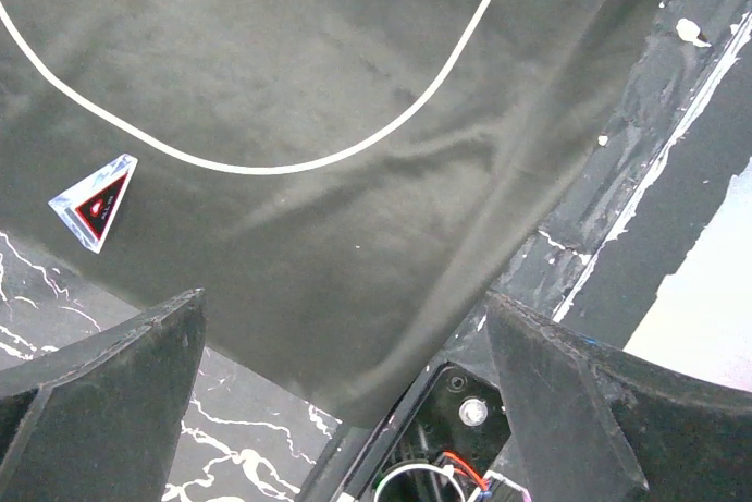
What lateral offset separates the small triangle marker from the gripper's fingertips in centimeters?
left: 15.9
Suppose you drive the end effector forward by 5.6 centimetres. Would you still come up short of the small triangle marker?
yes
